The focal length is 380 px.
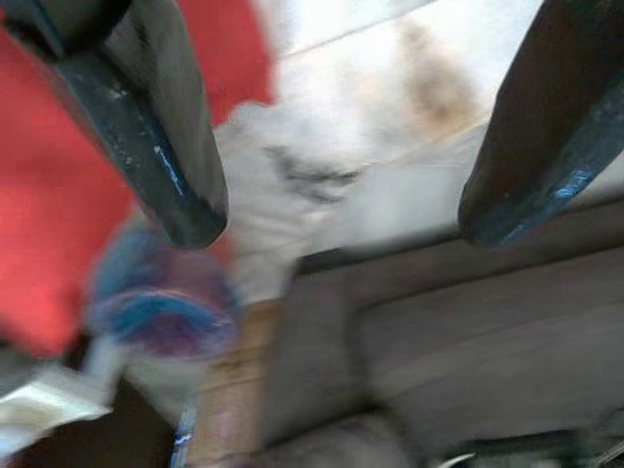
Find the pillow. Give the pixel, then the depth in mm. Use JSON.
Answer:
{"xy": [58, 196], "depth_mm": 310}

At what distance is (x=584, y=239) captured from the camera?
79.7cm

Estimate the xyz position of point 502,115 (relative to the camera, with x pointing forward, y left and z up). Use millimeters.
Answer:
(81, -40, 26)

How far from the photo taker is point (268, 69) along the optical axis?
26.64 inches

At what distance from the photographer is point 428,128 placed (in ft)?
2.54

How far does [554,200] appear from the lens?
7.1cm

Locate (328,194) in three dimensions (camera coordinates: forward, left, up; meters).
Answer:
(0.888, -0.030, 0.103)

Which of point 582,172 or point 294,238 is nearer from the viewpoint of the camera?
point 582,172

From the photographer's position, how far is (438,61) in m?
0.68

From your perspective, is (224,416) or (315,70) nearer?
(315,70)

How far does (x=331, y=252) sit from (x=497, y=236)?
0.92 metres

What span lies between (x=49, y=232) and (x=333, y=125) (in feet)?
1.88

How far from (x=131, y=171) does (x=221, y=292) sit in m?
0.77

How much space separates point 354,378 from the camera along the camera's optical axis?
0.78 meters

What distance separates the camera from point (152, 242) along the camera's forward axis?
0.77 metres

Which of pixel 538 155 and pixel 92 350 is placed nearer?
pixel 538 155

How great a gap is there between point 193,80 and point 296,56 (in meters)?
0.66

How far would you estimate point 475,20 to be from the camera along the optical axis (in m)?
0.63
